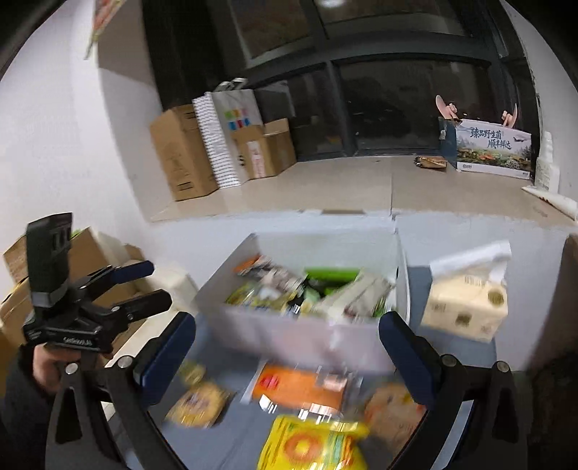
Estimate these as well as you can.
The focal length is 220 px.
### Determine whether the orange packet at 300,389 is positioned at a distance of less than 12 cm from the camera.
no

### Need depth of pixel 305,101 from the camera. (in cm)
80.1 cm

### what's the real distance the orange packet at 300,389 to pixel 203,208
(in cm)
61.9 cm

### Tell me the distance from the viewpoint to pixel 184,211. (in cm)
74.4 cm

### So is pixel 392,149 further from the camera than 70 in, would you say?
no

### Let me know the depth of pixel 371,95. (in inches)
26.4 in

